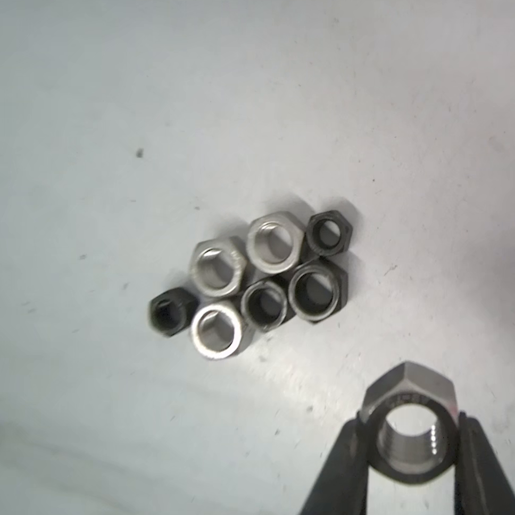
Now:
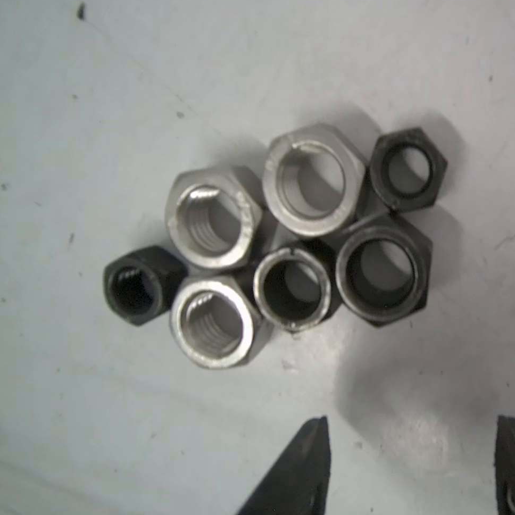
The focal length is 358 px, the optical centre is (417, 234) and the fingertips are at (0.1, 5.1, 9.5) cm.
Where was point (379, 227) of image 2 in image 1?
[312, 266]
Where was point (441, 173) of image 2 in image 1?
[348, 233]
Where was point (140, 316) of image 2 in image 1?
[171, 330]
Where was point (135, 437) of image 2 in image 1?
[161, 420]
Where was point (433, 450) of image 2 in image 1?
[358, 408]
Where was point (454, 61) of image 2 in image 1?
[353, 172]
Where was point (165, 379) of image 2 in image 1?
[183, 374]
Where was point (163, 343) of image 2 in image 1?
[183, 348]
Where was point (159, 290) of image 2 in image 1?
[183, 313]
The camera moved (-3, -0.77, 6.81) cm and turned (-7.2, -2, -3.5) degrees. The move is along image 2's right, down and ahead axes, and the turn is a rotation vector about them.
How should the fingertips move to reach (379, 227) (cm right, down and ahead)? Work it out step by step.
In image 1: (312, 266)
Lens distortion: small
Corrected for the turn = (312, 266) rotated by (7.2, 2, 3.5) degrees = (325, 215)
Disparity in x = 325 - 379 = -54 px
Pixels from centre = 325 - 417 = -92 px
Depth = (focal length * move right - pixels from centre * move ahead) / disparity = (358 * (-3) - (-92) * 6.81) / (-54) = (-1074 - (-626.52)) / (-54) = -447.48 / (-54) = 8.3 cm
Right of the camera = (x - centre x) * depth / focal length = (379 - 417) * 8.3 / 358 = -0.9 cm
Down from the camera = (y - centre y) * depth / focal length = (227 - 234) * 8.3 / 358 = -0.2 cm
From the fingertips = (right, down, depth) - fingertips = (-0.9, -0.2, 8.3) - (0.1, 5.1, 9.5) = (-1.0, -5.3, -1.2) cm
If I closed now, would that point be between the fingertips? no
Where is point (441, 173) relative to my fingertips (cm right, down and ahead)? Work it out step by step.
In image 1: (348, 233)
Lens distortion: small
Corrected for the turn = (348, 233) rotated by (7.2, 2, 3.5) degrees = (362, 184)
Disparity in x = 362 - 441 = -79 px
Pixels from centre = 362 - 417 = -55 px
Depth = (focal length * move right - pixels from centre * move ahead) / disparity = (358 * (-3) - (-55) * 6.81) / (-79) = (-1074 - (-374.55)) / (-79) = -699.45 / (-79) = 8.9 cm
Right of the camera = (x - centre x) * depth / focal length = (441 - 417) * 8.9 / 358 = 0.6 cm
Down from the camera = (y - centre y) * depth / focal length = (173 - 234) * 8.9 / 358 = -1.5 cm
From the fingertips = (right, down, depth) - fingertips = (0.6, -1.5, 8.9) - (0.1, 5.1, 9.5) = (0.5, -6.6, -0.6) cm
If I closed now, would that point be between the fingertips? no
